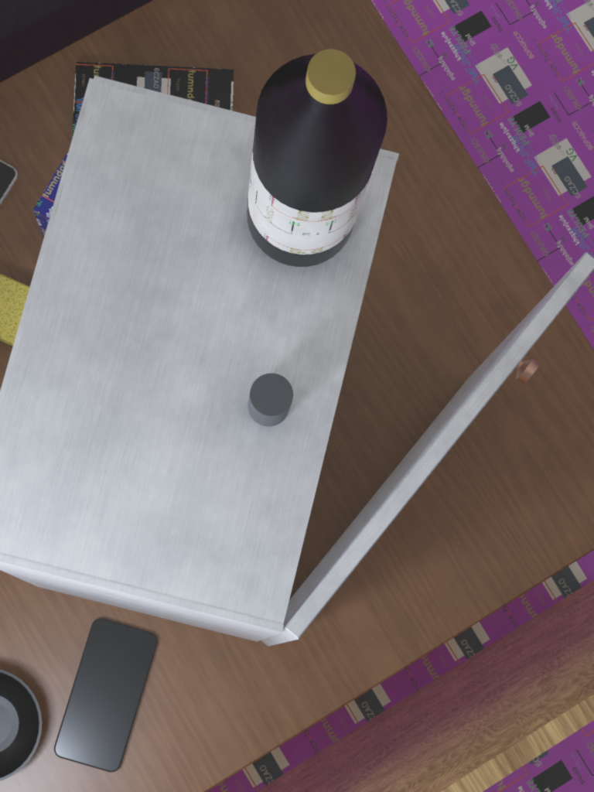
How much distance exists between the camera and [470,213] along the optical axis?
1878 millimetres

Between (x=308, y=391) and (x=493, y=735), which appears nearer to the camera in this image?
(x=308, y=391)

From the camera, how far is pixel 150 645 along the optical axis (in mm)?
1761

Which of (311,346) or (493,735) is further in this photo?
(493,735)

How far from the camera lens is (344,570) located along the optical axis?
3.995ft

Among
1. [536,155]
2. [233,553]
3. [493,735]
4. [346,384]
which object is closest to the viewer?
[233,553]

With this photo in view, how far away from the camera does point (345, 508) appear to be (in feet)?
5.933

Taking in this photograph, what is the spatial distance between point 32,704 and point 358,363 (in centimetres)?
54.3

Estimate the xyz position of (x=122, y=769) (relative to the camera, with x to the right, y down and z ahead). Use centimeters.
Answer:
(-19.6, 42.0, 174.4)

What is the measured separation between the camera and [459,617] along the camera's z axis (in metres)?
1.795

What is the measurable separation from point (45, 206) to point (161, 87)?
0.299m

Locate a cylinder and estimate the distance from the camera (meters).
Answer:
(270, 399), 1.182 meters

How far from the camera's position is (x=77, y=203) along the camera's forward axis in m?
1.255

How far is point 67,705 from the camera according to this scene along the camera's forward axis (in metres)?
1.744

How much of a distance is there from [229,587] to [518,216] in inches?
58.81

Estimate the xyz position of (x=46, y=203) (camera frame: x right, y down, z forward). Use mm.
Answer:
(-267, -205, 1648)

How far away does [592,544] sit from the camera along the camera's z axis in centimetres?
181.9

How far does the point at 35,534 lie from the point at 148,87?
81.7 cm
